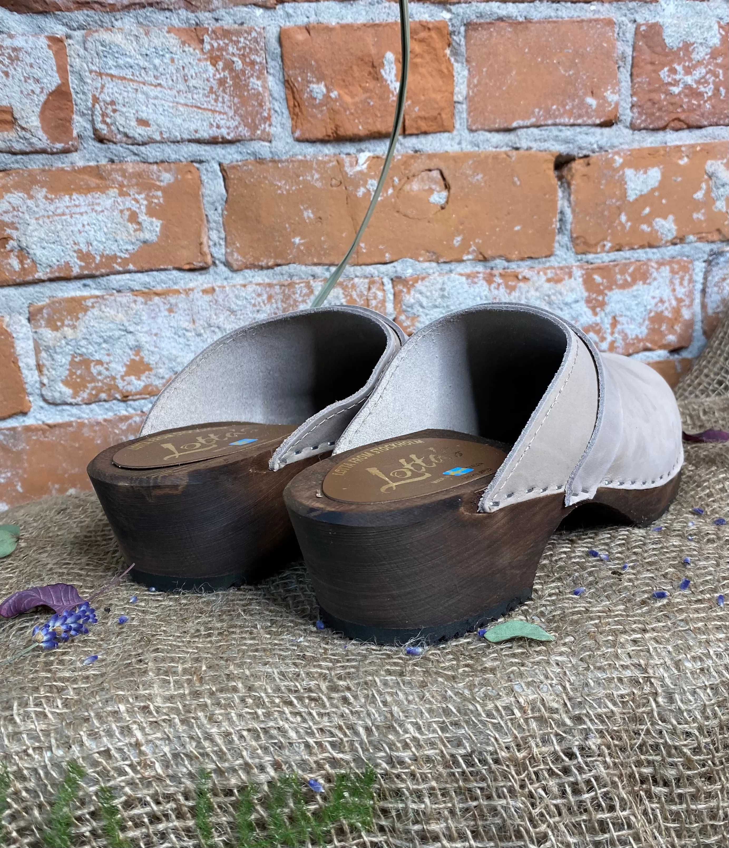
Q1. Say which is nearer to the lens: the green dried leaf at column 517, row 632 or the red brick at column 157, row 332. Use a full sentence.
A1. Of the green dried leaf at column 517, row 632 and the red brick at column 157, row 332, the shallower in depth is the green dried leaf.

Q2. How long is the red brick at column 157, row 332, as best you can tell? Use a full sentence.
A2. The estimated length of the red brick at column 157, row 332 is 0.218m.

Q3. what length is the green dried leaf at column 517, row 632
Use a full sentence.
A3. In the real world, the longest dimension of the green dried leaf at column 517, row 632 is about 0.027m.

